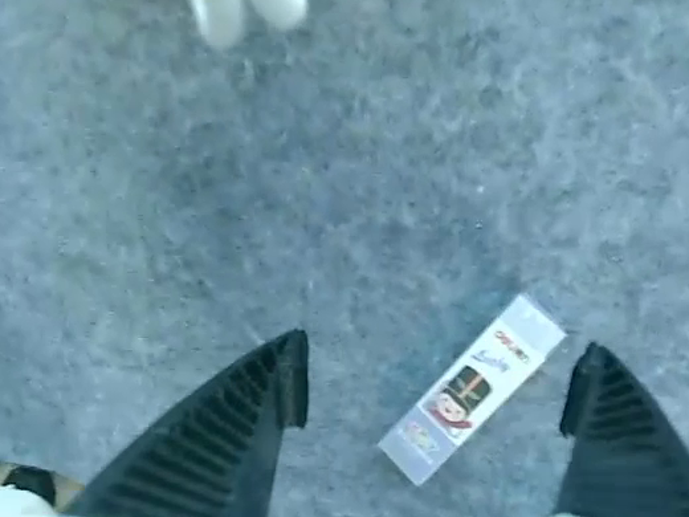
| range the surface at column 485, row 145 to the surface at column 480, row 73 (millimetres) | 21 |
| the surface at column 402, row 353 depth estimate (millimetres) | 183 |
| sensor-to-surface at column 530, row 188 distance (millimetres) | 169 |
